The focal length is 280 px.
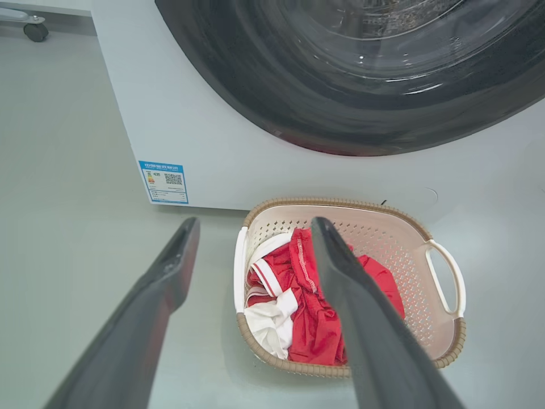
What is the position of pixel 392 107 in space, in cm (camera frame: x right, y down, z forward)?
(14.6, -11.8, 34.9)

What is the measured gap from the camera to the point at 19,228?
44.7 centimetres

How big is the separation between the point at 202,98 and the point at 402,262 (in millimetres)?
388

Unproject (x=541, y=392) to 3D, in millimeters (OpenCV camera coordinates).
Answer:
(498, 346, 489)

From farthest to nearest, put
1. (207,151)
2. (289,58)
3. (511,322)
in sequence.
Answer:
(511,322) > (207,151) > (289,58)

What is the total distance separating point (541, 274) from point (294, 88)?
2.598ft

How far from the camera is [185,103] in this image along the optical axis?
347mm

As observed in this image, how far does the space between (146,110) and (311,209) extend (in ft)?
0.90

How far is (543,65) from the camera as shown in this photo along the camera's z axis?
0.31 metres

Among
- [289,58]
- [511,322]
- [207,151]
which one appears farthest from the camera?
[511,322]

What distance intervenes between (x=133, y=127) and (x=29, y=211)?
29.9 cm

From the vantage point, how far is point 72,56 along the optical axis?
0.79 m

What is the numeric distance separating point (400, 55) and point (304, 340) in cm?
38.3

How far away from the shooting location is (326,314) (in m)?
0.39

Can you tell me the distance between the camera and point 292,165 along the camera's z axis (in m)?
0.44

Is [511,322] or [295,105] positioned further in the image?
[511,322]

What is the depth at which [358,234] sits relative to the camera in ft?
1.57

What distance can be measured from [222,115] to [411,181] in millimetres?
329

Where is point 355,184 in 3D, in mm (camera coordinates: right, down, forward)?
(139, -33, 479)

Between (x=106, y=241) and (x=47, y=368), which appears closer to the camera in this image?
(x=47, y=368)

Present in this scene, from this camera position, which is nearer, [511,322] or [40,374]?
[40,374]

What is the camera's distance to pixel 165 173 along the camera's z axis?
0.45m

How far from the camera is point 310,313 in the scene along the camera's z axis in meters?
0.40
